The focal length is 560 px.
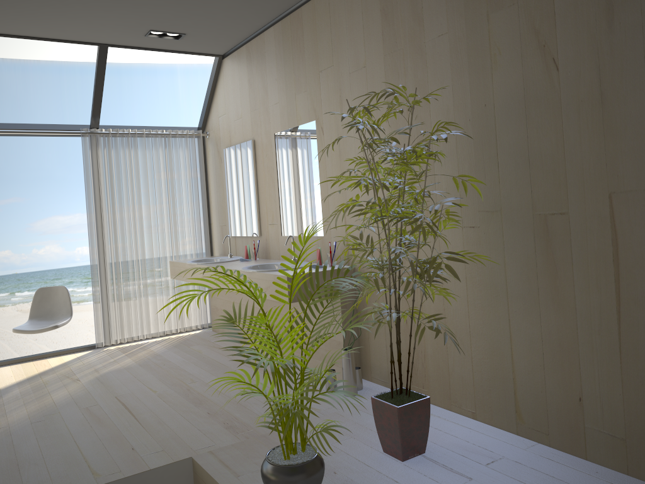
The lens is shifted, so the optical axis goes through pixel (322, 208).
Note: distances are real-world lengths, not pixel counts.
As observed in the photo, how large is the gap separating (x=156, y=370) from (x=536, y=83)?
3487 millimetres

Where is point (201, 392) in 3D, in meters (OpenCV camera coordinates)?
(-0.82, 1.25, 3.79)

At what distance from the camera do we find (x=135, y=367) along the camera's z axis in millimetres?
4573

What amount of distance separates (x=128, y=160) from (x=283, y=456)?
399 cm

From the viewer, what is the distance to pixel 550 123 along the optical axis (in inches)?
98.6

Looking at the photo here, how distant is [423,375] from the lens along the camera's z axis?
331cm

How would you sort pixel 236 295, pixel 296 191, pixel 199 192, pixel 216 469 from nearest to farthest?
pixel 216 469 < pixel 296 191 < pixel 236 295 < pixel 199 192

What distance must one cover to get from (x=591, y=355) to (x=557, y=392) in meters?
0.27

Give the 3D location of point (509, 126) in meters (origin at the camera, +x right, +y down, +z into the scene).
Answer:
(0.90, -0.39, 2.69)

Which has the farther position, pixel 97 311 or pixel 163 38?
pixel 97 311

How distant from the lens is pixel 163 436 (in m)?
3.06

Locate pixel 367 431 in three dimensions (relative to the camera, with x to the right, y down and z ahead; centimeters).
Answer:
(24, 117, 294)

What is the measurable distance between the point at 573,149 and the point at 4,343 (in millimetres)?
14940

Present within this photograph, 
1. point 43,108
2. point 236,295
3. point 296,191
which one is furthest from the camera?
point 43,108

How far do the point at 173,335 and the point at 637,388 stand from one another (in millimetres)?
4484

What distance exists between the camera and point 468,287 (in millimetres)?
2976

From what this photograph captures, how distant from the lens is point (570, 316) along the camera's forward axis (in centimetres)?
248

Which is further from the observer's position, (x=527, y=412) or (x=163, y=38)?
(x=163, y=38)

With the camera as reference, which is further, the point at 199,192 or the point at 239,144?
the point at 199,192

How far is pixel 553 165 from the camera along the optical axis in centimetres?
250

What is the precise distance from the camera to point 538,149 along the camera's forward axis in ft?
8.42

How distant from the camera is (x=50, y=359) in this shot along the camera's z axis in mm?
5046

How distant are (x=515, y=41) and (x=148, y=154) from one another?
3.99m
